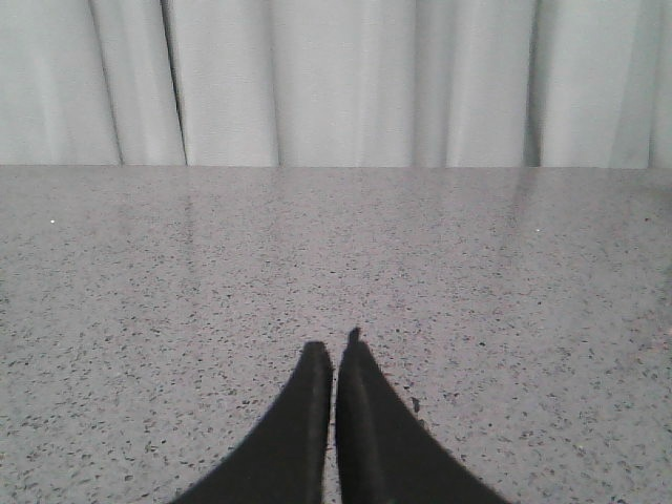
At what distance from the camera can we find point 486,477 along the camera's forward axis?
0.659 feet

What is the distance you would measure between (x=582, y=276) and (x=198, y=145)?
1.381 ft

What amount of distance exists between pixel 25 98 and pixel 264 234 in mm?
350

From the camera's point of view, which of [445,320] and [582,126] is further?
[582,126]

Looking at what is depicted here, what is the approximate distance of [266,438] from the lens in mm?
75

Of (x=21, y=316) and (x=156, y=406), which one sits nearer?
(x=156, y=406)

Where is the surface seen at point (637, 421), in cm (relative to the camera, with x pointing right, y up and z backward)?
(13.2, -8.4, -23.0)

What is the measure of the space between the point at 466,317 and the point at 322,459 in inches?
9.74

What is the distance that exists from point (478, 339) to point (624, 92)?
43.7cm

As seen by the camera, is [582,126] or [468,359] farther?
[582,126]

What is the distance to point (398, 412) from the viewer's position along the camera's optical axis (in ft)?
0.27

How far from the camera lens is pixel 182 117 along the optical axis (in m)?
0.59

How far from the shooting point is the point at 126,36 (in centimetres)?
55.1

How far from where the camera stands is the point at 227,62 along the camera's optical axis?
21.94 inches

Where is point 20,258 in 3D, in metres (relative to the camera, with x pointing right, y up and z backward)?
(-0.225, -0.020, -0.372)

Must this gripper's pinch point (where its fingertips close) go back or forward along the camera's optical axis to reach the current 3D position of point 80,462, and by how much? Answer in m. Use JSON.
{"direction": "forward", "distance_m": 0.089}

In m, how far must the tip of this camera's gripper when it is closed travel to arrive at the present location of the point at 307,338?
0.17

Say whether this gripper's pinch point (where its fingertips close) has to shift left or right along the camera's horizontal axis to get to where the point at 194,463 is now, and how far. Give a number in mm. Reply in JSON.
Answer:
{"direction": "left", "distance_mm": 55}

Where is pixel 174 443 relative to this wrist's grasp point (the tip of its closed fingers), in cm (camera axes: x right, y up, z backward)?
(-6.6, -5.4, -9.8)

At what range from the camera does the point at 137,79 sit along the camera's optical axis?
0.57 metres

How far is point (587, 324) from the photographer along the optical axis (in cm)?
30.0

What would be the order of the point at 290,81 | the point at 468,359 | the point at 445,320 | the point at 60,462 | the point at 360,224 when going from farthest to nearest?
the point at 290,81 > the point at 360,224 > the point at 445,320 > the point at 468,359 > the point at 60,462

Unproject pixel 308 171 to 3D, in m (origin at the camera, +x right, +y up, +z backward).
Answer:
(-0.032, 0.067, -0.584)

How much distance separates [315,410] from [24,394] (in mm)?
217

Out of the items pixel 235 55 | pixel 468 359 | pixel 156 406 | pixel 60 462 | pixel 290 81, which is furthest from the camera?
pixel 290 81

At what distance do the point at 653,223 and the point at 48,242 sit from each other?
1.631 ft

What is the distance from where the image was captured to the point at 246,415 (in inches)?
9.01
